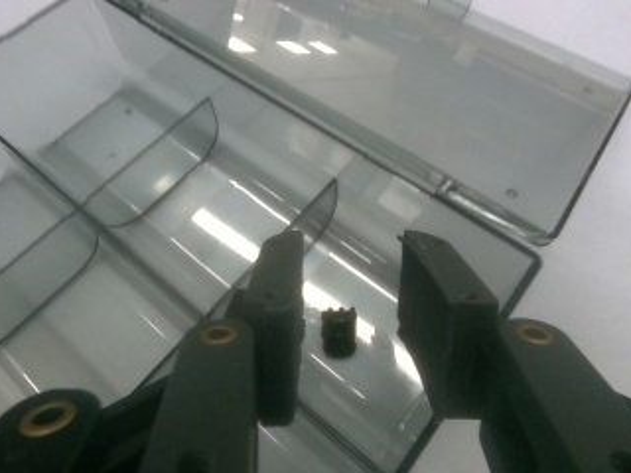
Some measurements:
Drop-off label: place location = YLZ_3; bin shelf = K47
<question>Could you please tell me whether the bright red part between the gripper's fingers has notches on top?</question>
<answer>It has notches, but it's black.</answer>
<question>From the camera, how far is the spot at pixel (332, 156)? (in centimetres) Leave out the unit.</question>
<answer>16.1</answer>
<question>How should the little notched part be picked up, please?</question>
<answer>Grip its sides gently, avoiding the dividers.</answer>
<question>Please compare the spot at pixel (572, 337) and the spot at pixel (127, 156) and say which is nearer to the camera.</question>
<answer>spot at pixel (572, 337)</answer>
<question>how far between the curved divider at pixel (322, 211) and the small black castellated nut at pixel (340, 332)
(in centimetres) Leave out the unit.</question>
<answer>3.9</answer>
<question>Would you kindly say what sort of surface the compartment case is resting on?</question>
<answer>A plain white surface.</answer>
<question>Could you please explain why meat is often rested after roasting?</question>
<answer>Resting helps the meat keep more of its juices when it is cut.</answer>
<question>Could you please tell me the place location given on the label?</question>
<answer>YLZ_3</answer>
